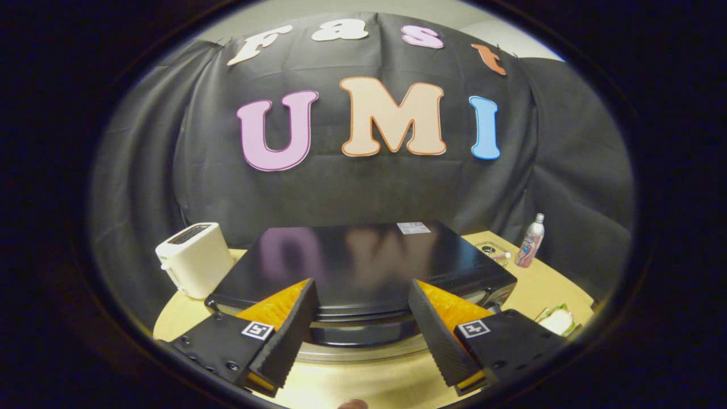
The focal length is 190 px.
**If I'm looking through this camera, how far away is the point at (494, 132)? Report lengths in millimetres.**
581

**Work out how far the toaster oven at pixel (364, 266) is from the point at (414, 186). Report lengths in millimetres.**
487

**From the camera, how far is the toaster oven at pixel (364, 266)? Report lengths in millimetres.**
204

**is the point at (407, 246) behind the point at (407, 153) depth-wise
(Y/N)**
N.

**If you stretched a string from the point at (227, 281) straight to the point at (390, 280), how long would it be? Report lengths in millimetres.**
185

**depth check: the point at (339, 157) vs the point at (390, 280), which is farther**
point at (339, 157)

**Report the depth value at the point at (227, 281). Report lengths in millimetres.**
153

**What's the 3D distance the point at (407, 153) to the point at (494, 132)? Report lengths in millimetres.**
436

